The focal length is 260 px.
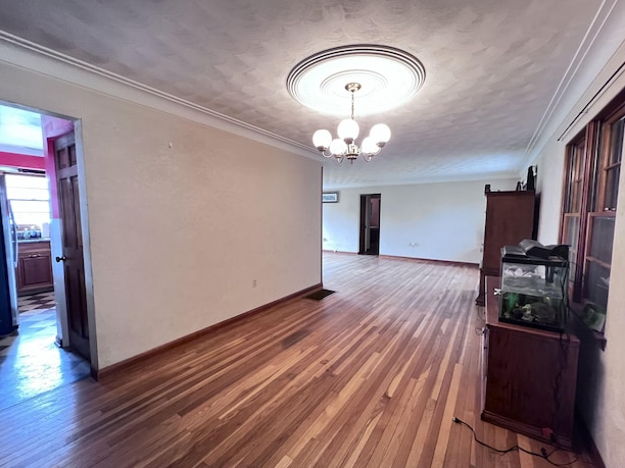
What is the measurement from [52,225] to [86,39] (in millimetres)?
2014

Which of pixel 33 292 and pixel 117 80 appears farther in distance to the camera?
pixel 33 292

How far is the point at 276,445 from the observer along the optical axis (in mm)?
1643

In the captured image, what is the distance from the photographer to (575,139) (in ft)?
7.97

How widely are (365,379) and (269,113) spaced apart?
286 centimetres

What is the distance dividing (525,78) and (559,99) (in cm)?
72

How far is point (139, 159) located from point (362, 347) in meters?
2.90

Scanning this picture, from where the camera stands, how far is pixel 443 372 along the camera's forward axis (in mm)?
2380

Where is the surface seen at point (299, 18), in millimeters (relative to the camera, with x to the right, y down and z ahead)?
(-71, -1226, 1519)

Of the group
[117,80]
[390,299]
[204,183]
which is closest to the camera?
[117,80]

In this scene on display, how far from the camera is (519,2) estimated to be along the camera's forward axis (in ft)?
4.46

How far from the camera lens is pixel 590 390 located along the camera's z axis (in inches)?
64.2

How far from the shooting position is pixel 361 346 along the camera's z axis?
2.88m

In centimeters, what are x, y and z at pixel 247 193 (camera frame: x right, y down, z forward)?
(-86, -54, 357)

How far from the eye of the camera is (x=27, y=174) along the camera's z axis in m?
4.88

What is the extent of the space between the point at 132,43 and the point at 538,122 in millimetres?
4187

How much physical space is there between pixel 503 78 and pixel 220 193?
2989mm

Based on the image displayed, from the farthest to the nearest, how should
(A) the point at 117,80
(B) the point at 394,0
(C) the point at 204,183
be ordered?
(C) the point at 204,183, (A) the point at 117,80, (B) the point at 394,0

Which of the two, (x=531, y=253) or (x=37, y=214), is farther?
(x=37, y=214)

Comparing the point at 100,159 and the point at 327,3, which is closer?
the point at 327,3

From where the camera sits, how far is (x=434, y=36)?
5.38ft

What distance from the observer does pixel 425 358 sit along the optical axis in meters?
2.63

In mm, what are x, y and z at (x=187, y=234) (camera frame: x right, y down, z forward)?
(-1357, 3, 2911)
